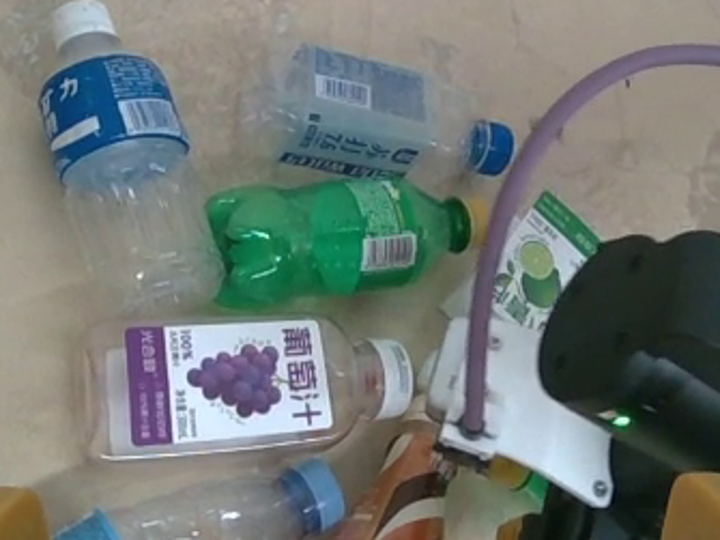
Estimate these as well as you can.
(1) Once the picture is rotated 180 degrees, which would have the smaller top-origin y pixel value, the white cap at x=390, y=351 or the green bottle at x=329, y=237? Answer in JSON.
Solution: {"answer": "the white cap"}
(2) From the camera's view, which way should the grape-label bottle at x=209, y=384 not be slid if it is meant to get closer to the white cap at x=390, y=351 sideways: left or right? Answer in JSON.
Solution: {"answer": "left"}
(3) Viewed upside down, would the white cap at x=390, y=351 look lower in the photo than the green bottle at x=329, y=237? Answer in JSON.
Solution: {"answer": "no"}
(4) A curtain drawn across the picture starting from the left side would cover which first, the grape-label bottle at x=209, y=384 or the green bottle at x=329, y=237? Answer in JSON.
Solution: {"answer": "the grape-label bottle"}
